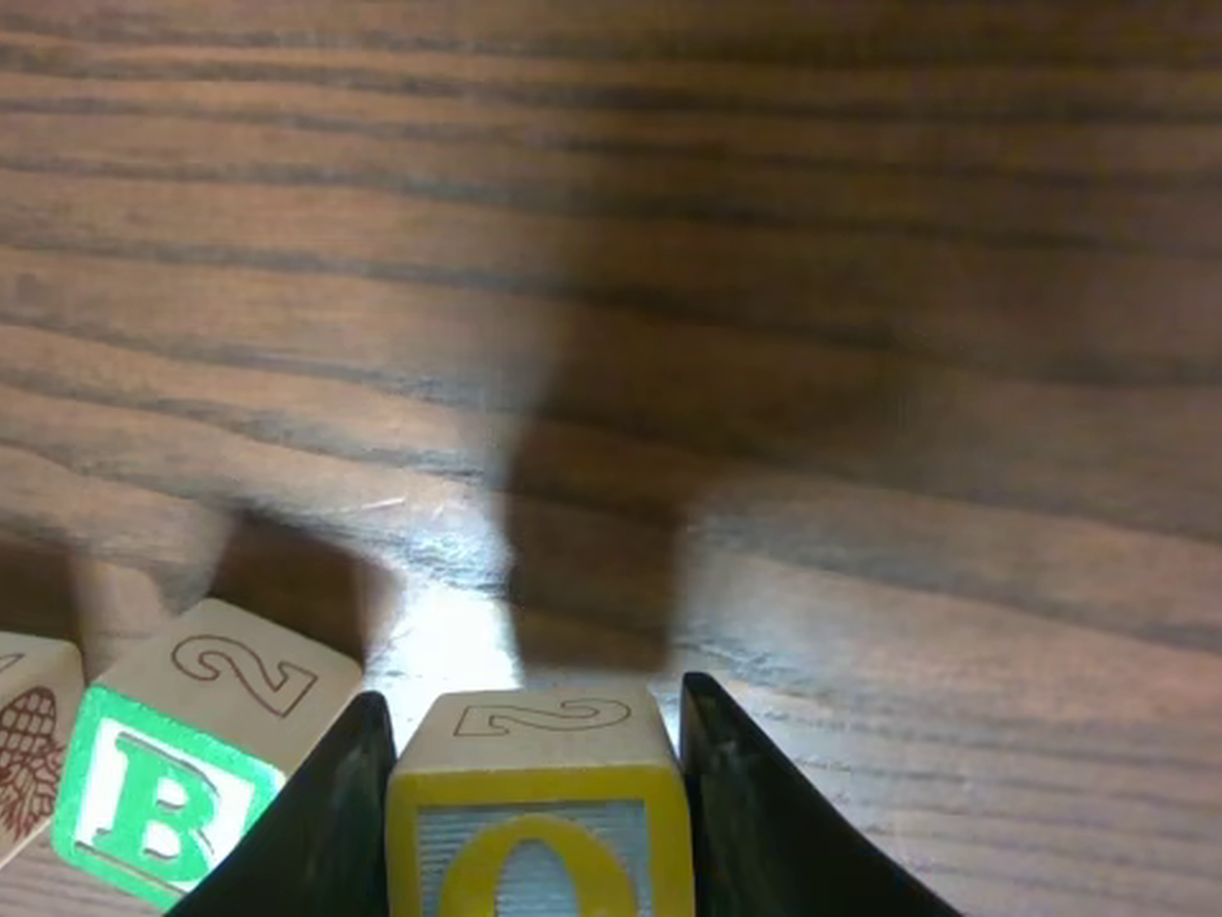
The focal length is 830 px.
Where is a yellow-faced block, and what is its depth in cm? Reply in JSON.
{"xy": [538, 803], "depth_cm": 8.1}
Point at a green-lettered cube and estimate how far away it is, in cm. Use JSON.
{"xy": [210, 711], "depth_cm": 11.2}
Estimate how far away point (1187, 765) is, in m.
0.116
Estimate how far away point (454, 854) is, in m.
0.080
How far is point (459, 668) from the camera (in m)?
0.132
